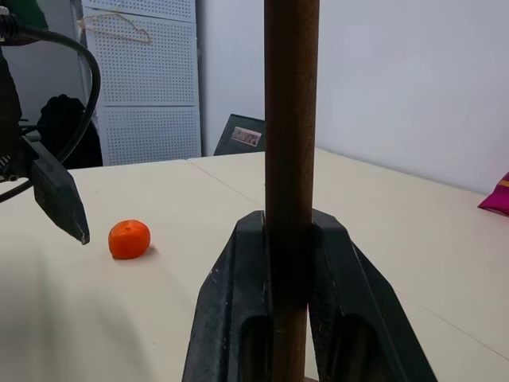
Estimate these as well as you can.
distance from the rod seen at (290, 19) to the small orange fruit seen at (130, 236) is roughly 290 millimeters
The estimated width of the small orange fruit seen at (130, 236) is 40 millimeters.
Between the rod seen at (290, 19) and the small orange fruit seen at (130, 236), the one that comes first in depth is the rod.
